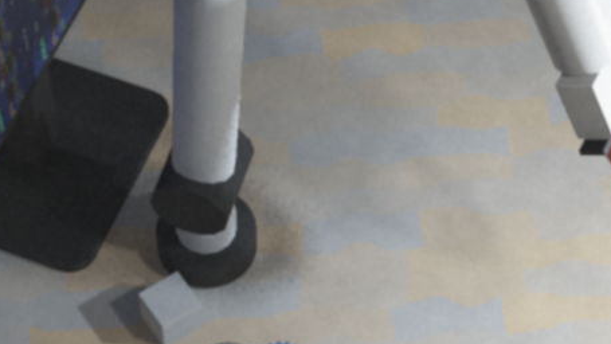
Query: Please report the distance between the lens and the cube at 171,309. Answer in feet. Reply in plain English.
Result: The depth is 5.2 ft.
Query: Estimate the distance between the camera and the point at 43,113. Answer in feet. Reply in plain English.
Result: That's 5.5 ft.
Query: Tell me the distance from the viewpoint to the point at 572,188. Answer in feet. Reply in plain English.
Result: The camera is 5.6 ft from the point at 572,188.
Query: Say how far the point at 576,102 is from the cube at 171,309. Answer in feet. Reply in plain English.
Result: It's about 1.5 ft.
Query: In this picture, how far from the camera is the point at 318,294 (feet)? Reply in plain English.
Result: 5.4 ft, roughly.
Query: For this image, is the camera closer to the point at 576,102 or not, when compared with the point at 104,230?
Result: Yes
